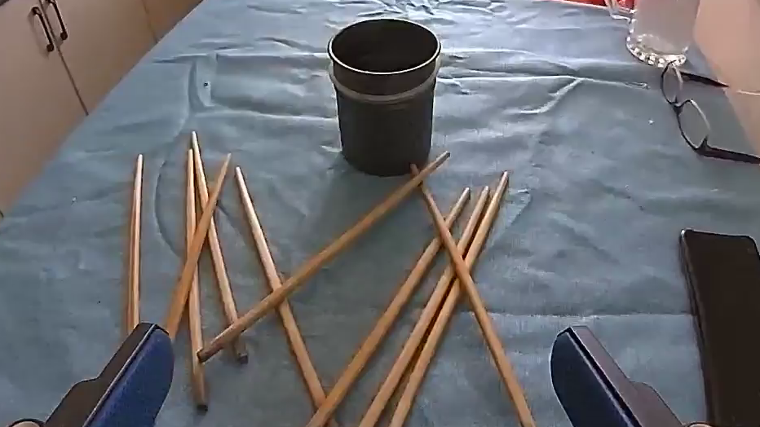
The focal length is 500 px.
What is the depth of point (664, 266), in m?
0.313
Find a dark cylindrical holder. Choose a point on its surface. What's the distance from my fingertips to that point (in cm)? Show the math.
Where the fingertips would meet: at (366, 327), depth ≈ 12.9 cm
Dark cylindrical holder: at (400, 80), depth ≈ 33.2 cm
Ahead = object depth - fingertip depth = 33.2 - 12.9 = 20.3 cm
Right of the fingertips ≈ 2.5 cm
Down from the fingertips ≈ -11.0 cm
Straight-line distance = √(ahead² + right² + down²) = √(20.3² + 2.5² + (-11.0)²) = 23.2 cm
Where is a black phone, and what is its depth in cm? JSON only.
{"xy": [740, 337], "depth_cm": 25.5}
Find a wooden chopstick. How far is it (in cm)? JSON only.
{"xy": [395, 197], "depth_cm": 36.3}
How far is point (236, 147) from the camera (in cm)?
43.5
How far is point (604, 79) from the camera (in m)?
0.479
